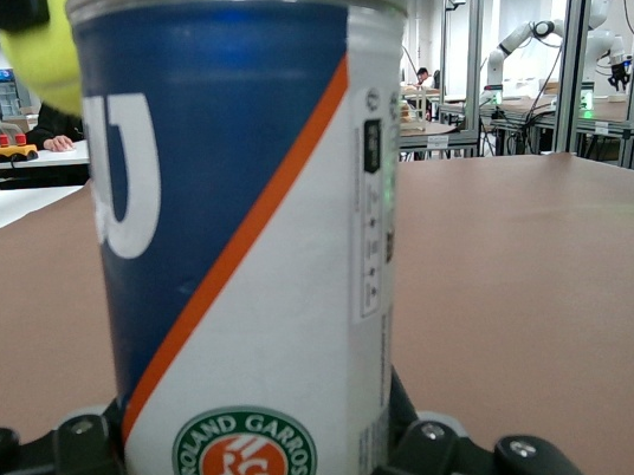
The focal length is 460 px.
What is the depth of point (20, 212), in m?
0.881
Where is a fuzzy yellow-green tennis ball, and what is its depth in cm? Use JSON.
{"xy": [40, 52], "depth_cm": 18.6}
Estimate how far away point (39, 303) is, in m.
0.464
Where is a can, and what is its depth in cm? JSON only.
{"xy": [240, 85], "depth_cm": 7.4}
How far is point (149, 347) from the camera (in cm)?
8.8
